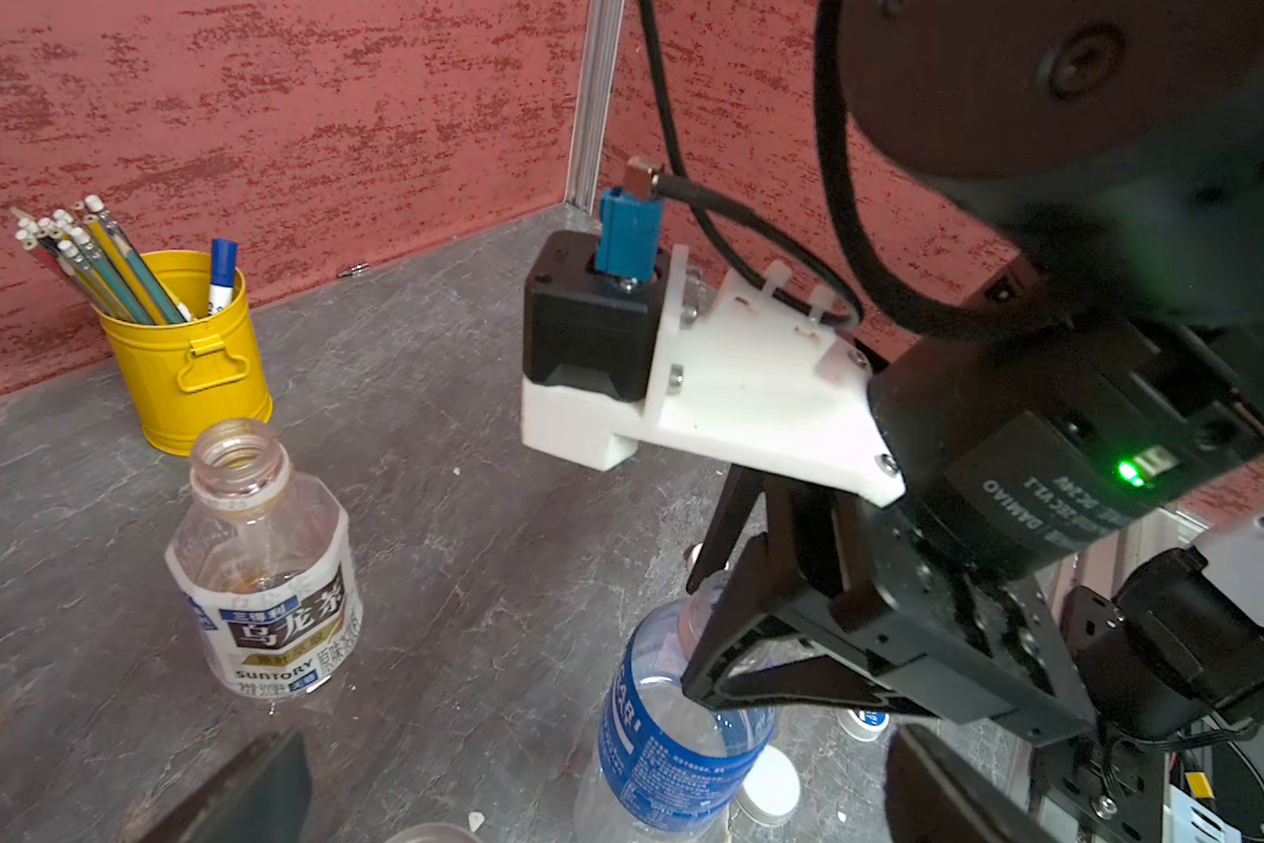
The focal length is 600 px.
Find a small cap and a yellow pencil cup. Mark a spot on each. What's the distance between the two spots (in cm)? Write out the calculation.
Small cap: pixel (771, 783), depth ≈ 36.0 cm
Yellow pencil cup: pixel (190, 368), depth ≈ 41.2 cm
Offset in the image plane ≈ 45.1 cm
Depth offset = 41.2 − 36.0 = 5.2 cm
Total distance = √(offset in the image plane² + depth offset²) = √(45.1² + 5.2²) = 45.4 cm
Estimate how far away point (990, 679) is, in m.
0.131
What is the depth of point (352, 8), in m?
0.558
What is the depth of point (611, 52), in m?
0.816
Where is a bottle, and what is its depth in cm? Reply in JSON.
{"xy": [261, 561], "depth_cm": 21.6}
